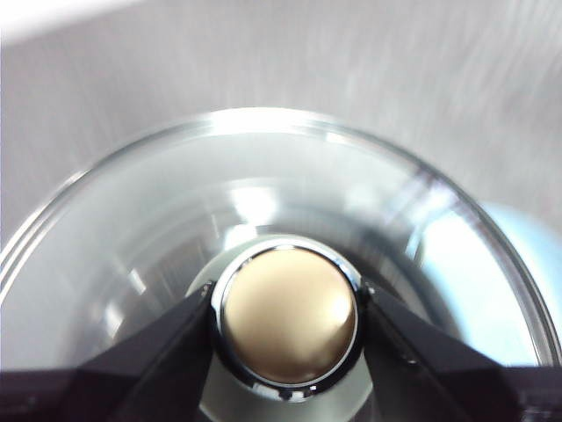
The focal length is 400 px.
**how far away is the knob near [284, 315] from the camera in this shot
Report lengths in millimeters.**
Its depth is about 105 mm.

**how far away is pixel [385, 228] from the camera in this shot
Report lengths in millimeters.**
Its depth is about 210 mm.

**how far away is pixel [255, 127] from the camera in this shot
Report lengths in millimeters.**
Its depth is about 225 mm.

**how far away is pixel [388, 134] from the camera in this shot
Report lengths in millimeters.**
Its depth is about 500 mm.

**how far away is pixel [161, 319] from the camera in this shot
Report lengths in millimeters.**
Its depth is about 102 mm.

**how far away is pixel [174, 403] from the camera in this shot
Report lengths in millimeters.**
Its depth is about 96 mm.

